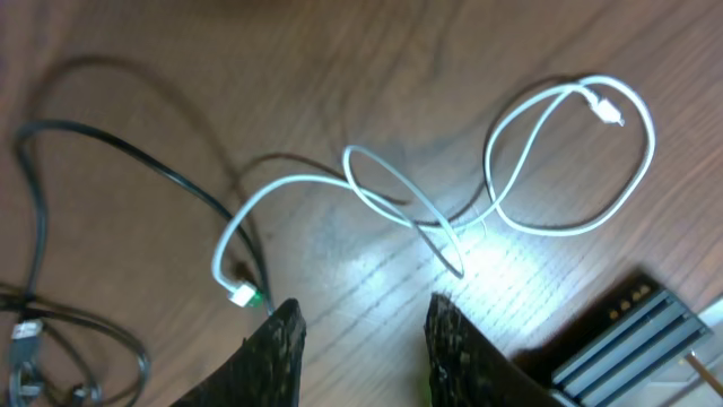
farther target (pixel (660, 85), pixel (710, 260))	pixel (710, 260)
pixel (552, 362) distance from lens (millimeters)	282
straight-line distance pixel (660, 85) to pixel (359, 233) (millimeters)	206
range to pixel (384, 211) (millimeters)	242
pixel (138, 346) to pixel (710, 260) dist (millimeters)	425
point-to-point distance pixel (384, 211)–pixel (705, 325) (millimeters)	243
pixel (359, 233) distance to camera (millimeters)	248
